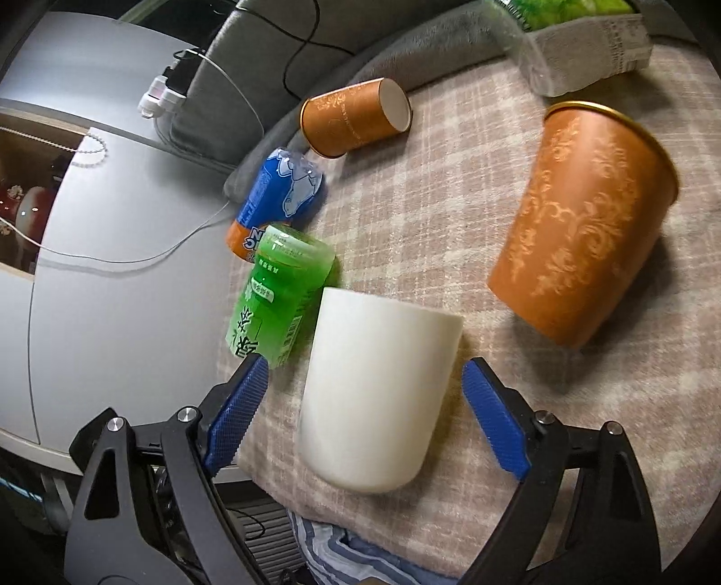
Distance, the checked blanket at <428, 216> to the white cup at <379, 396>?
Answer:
12.7 cm
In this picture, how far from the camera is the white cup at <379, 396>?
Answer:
10.4 cm
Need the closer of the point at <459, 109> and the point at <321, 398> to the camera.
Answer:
The point at <321, 398>
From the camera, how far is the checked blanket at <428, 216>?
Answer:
18.3 cm
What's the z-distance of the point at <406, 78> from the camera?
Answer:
20.5 cm
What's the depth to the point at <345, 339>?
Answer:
11.0 cm
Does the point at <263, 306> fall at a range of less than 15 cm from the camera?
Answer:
No
